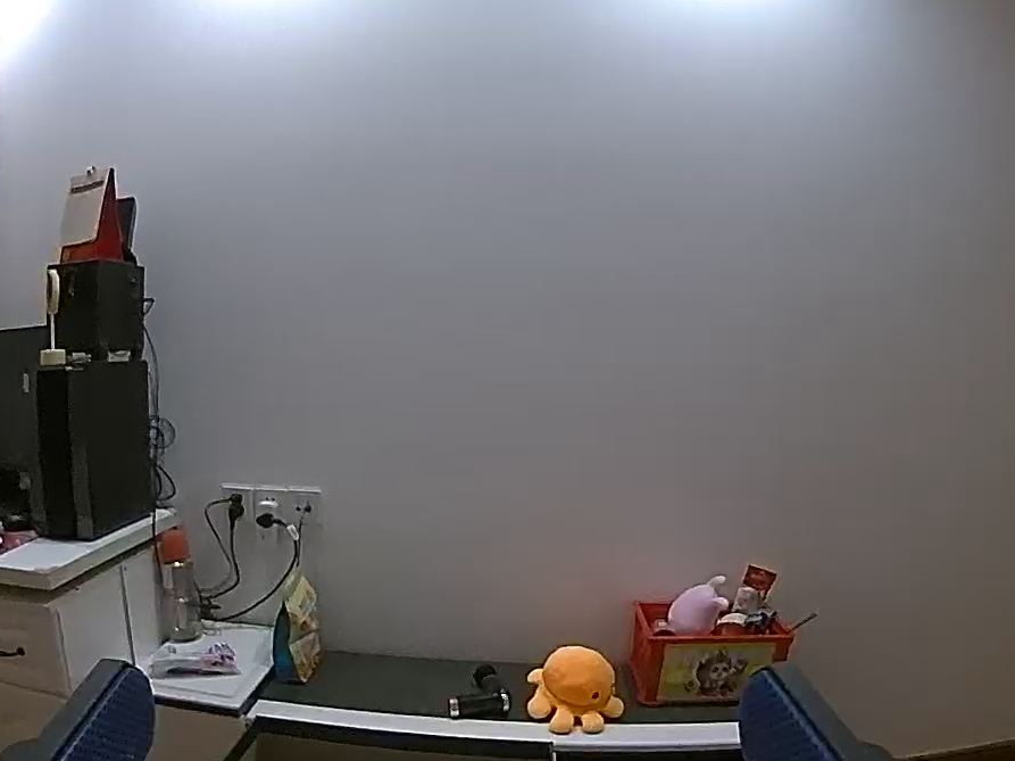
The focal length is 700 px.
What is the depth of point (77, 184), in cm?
130.3
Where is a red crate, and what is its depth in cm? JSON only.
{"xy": [667, 662], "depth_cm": 133.0}
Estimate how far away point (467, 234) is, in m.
1.46
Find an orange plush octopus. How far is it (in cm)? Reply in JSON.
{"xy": [572, 683], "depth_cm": 127.5}
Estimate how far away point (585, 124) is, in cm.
139.7
